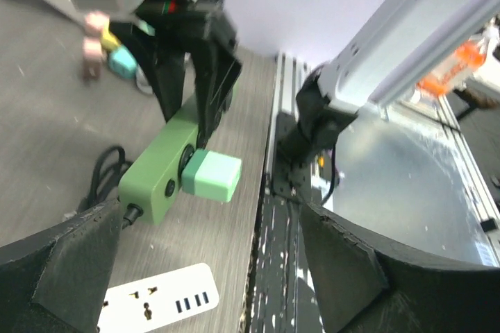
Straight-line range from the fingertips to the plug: 10.8 cm.
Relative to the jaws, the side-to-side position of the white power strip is 5.6 cm to the left.
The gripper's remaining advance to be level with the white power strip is 0.8 cm.
